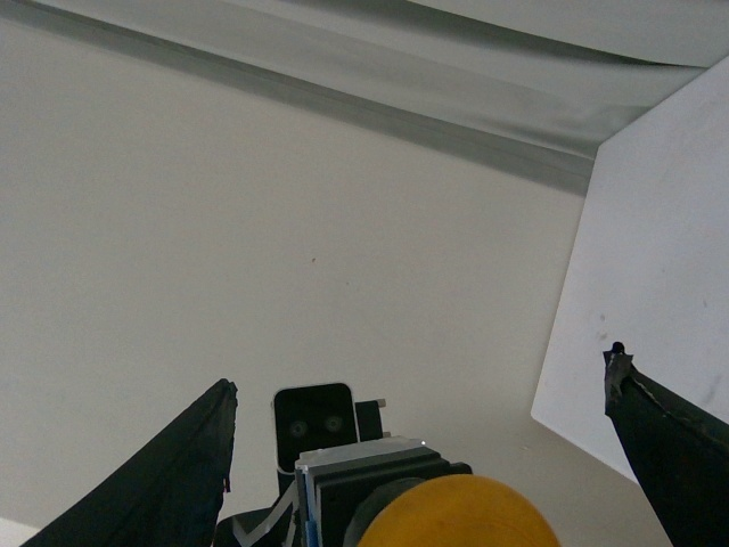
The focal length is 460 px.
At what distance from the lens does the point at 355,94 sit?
0.74 metres

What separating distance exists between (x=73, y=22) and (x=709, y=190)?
94.8 cm

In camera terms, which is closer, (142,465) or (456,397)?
(142,465)

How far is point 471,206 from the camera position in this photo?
0.78m

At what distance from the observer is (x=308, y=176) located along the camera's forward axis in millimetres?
768

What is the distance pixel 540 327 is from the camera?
79.6 centimetres

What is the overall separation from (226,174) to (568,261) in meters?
0.61

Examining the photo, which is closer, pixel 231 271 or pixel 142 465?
pixel 142 465

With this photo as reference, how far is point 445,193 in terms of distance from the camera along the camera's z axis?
0.78 meters

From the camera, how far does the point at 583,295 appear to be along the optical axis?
2.312ft

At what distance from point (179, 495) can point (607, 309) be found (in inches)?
26.11

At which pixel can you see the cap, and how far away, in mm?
[461,516], 67 mm

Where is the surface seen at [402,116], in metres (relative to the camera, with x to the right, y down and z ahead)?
(0.064, -0.275, 0.766)

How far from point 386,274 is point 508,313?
22.5 centimetres

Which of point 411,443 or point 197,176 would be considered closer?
point 411,443

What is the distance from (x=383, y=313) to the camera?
0.79 metres

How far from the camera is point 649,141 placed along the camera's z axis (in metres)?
0.63

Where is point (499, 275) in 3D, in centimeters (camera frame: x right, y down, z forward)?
(23.4, -0.7, 79.0)
